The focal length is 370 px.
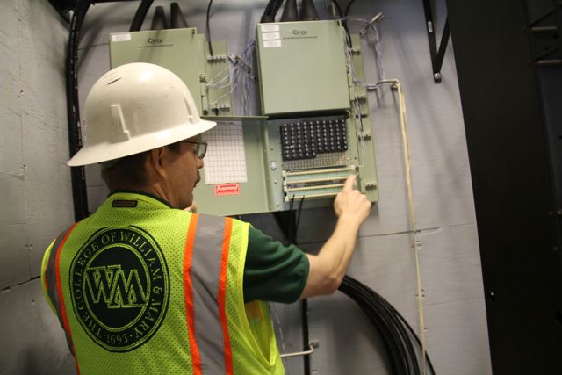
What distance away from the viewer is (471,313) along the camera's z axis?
167 centimetres

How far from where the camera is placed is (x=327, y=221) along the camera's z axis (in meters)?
1.63

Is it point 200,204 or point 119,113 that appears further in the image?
point 200,204

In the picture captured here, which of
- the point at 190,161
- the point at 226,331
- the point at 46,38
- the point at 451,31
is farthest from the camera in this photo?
the point at 46,38

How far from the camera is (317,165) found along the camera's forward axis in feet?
4.84

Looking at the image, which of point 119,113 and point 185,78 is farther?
point 185,78

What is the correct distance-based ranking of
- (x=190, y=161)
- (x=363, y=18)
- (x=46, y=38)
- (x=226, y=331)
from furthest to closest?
(x=363, y=18) → (x=46, y=38) → (x=190, y=161) → (x=226, y=331)

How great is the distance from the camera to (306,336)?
1.55m

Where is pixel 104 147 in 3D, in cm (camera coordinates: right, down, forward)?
(-42, -10, 86)

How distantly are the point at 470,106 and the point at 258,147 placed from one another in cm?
78

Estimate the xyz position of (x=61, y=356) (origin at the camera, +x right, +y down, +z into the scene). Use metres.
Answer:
(-0.77, 0.59, 1.28)

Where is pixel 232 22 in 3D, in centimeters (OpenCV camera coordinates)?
(-22, -75, 165)

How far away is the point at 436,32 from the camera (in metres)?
1.73

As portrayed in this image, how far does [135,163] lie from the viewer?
33.7 inches

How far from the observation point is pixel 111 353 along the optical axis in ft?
2.49

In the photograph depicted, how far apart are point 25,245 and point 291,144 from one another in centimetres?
96

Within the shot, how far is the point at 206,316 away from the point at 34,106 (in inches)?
41.0

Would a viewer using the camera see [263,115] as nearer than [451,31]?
No

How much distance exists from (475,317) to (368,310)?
0.54m

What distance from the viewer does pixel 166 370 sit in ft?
2.43

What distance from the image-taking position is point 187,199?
0.92 m

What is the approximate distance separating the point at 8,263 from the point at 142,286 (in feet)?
1.78

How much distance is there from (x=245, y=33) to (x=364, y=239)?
1075 mm
